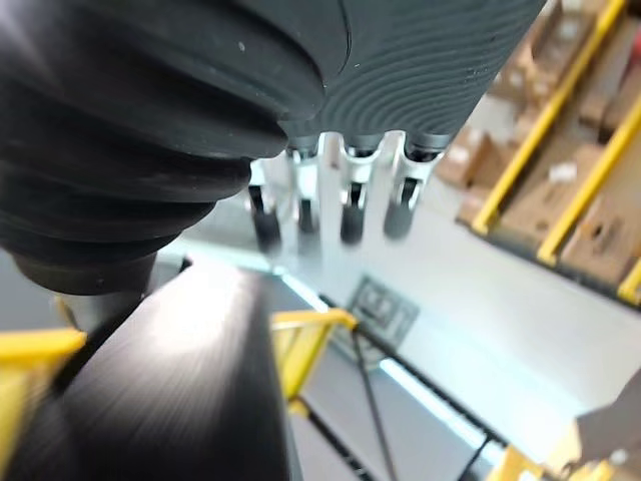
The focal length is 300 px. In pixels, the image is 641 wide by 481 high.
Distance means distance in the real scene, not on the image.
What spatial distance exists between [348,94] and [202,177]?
0.056 meters

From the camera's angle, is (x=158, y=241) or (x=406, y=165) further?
(x=406, y=165)

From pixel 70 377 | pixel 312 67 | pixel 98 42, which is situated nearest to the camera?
pixel 98 42

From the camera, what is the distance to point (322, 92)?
7.7cm

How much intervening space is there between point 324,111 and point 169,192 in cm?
6.7

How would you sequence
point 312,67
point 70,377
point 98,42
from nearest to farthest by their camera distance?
point 98,42
point 312,67
point 70,377

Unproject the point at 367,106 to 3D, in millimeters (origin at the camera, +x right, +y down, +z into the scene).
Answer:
(20, -54, 112)

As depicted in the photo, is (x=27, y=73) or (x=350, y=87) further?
(x=350, y=87)

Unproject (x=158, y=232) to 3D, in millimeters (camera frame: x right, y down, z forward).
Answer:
(-42, -6, 82)

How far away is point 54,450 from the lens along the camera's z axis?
100 mm

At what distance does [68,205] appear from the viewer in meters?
0.066

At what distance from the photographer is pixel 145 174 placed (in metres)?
0.065

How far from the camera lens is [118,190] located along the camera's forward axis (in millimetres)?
65

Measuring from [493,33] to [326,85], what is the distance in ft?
0.137

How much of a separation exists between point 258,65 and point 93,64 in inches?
1.12

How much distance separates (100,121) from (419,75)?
0.079 meters

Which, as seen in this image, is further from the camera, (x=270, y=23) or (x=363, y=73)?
(x=363, y=73)

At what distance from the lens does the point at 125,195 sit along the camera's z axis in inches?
2.67

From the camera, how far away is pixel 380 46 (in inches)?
2.87

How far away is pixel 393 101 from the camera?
95mm

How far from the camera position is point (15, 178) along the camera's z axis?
0.064 meters

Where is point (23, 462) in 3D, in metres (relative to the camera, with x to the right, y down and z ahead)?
(-0.092, 0.066, 0.093)

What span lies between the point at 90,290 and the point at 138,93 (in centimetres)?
6.9
